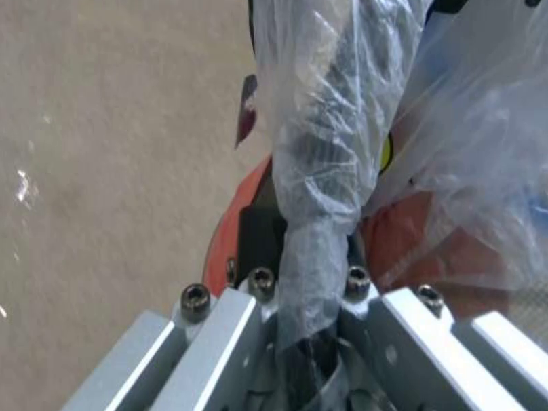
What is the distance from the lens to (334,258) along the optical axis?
96mm

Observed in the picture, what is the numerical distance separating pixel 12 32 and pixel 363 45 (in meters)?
0.744

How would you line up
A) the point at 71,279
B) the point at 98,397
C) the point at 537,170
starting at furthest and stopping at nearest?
the point at 71,279
the point at 537,170
the point at 98,397

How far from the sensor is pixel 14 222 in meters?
0.468

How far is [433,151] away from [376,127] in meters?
0.102

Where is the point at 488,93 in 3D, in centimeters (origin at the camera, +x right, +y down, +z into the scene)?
(10.6, -4.2, 16.8)

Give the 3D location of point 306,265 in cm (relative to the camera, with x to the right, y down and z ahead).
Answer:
(0.9, 1.3, 9.5)

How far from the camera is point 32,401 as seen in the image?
397mm

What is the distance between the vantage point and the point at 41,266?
460mm

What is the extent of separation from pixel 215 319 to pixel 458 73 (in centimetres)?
15.0

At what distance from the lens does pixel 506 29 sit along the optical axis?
0.151m

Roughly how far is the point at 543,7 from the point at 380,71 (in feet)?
0.343

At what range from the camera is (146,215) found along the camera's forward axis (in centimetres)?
55.4

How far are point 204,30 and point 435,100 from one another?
0.732m

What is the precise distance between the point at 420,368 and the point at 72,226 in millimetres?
548

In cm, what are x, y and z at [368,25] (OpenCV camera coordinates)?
(2.7, -3.8, 9.4)

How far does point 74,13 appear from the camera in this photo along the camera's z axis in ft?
2.172

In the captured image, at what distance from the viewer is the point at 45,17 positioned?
631 millimetres

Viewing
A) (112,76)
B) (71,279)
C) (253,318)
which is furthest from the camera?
(112,76)

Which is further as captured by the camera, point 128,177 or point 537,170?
point 128,177

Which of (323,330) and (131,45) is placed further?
(131,45)

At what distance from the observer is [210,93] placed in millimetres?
724

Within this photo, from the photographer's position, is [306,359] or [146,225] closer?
[306,359]
